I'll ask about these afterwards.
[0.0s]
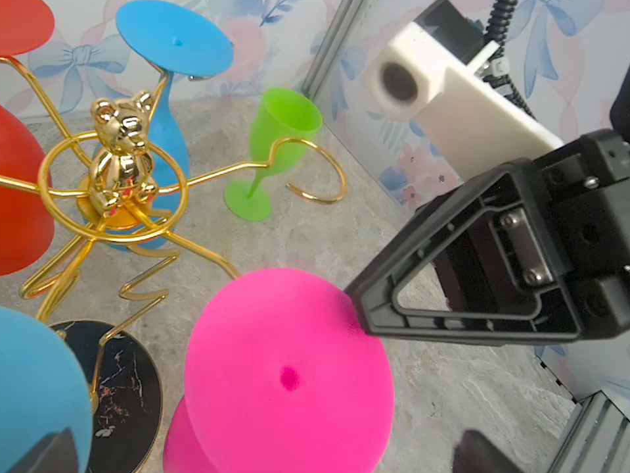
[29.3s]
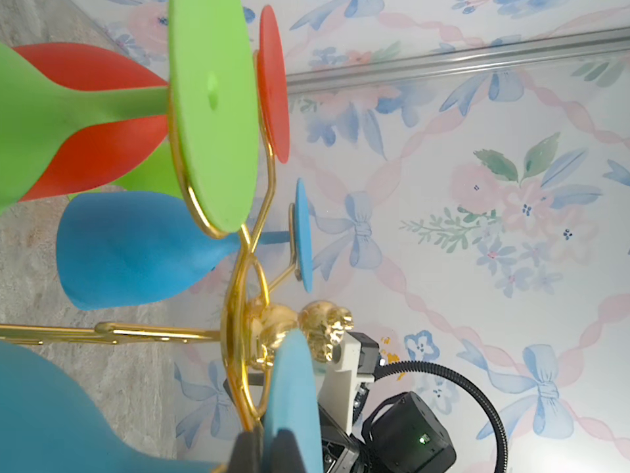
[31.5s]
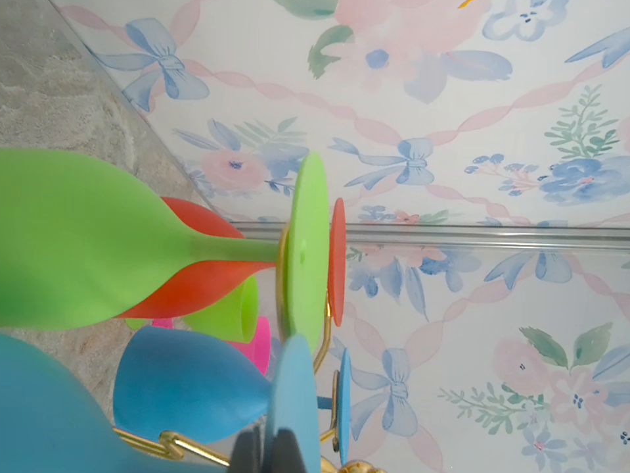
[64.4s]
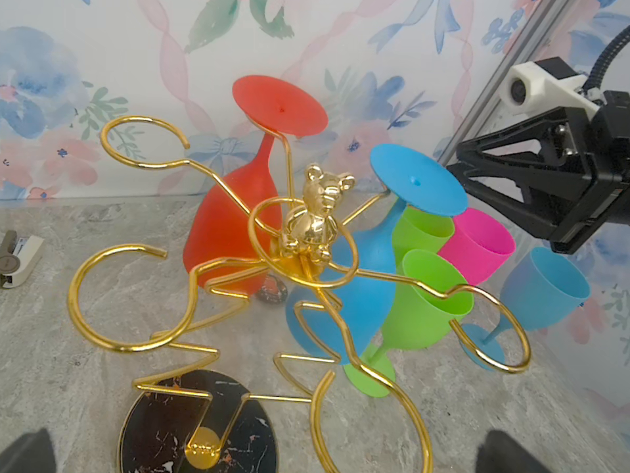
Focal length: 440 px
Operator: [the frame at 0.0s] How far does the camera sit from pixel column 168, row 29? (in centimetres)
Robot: 27.1 cm.
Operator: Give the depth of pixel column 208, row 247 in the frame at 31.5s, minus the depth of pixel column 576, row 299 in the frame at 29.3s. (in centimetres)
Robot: -63.8 cm.
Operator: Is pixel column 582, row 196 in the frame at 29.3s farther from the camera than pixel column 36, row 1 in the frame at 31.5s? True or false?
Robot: True.
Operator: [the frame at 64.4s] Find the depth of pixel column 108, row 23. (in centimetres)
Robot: 47.3 cm.
